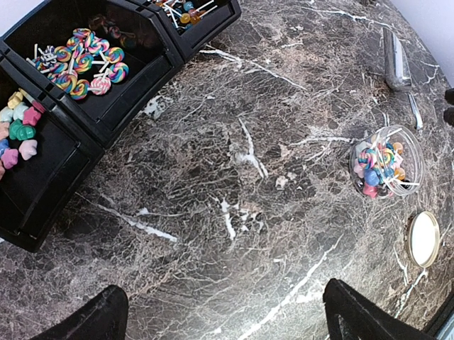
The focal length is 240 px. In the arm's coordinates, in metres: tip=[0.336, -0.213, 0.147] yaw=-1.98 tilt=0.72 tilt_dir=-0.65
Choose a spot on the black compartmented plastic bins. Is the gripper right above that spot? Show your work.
Black compartmented plastic bins: at (42, 191)
Spot straight below the gripper: (197, 266)
Error right in the picture ~ -0.138 m
Error up in the picture ~ 0.059 m
Picture right, in the arm's axes = (cos(yaw), sin(yaw)) = (cos(-1.98), sin(-1.98)) = (-0.398, -0.917)
Picture up, in the arm's axes = (-sin(yaw), cos(yaw)) = (0.917, -0.398)
Move = error right * picture right + error up * picture up = -0.138 * (-0.398, -0.917) + 0.059 * (0.917, -0.398) = (0.109, 0.103) m
Target = tip + move = (0.336, -0.213) + (0.109, 0.103) = (0.445, -0.110) m
Length of the move = sqrt(0.109**2 + 0.103**2) = 0.150 m
Lined up (within 0.02 m)? 0.150 >= 0.02, so no
